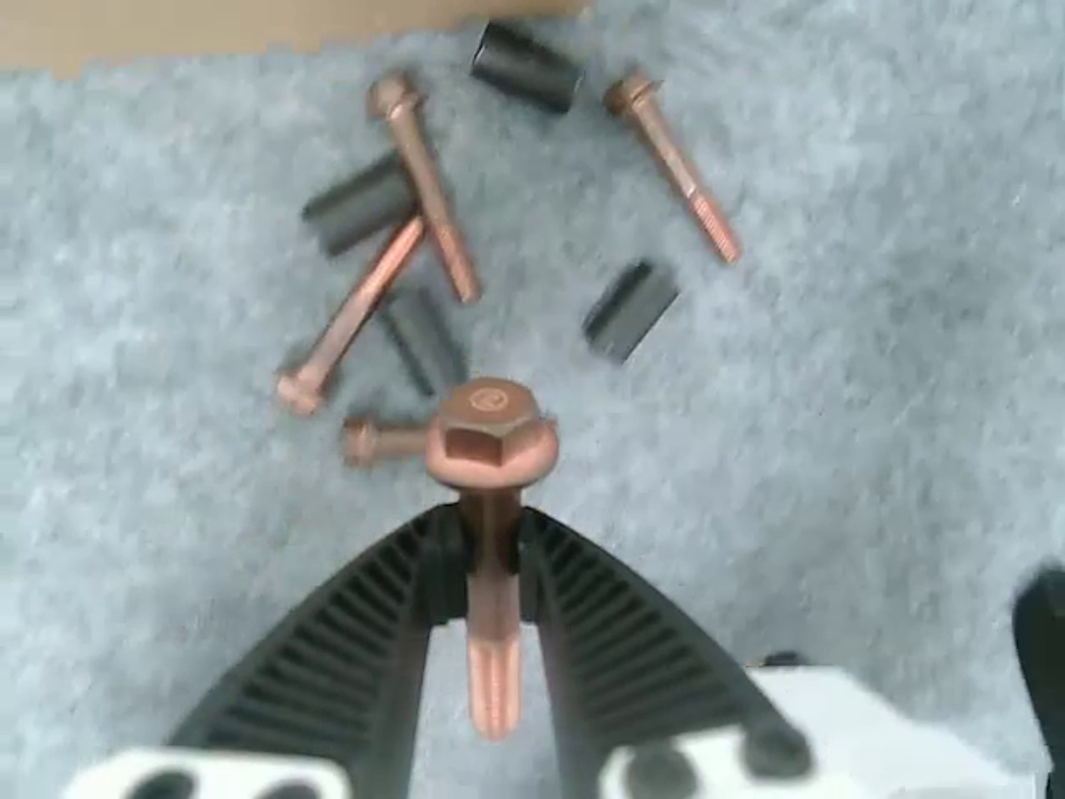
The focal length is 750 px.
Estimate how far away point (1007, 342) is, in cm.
31.2
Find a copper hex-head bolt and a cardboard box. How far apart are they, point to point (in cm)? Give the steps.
Copper hex-head bolt: pixel (393, 95), depth ≈ 23.8 cm
Cardboard box: pixel (45, 34), depth ≈ 22.6 cm
Offset in the image plane ≈ 10.4 cm
Depth offset = 23.8 − 22.6 = 1.2 cm
Straight-line distance = √(offset in the image plane² + depth offset²) = √(10.4² + 1.2²) = 10.5 cm
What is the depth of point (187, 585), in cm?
25.1
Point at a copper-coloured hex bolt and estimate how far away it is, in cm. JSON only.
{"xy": [490, 445], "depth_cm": 12.1}
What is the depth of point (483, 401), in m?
0.126
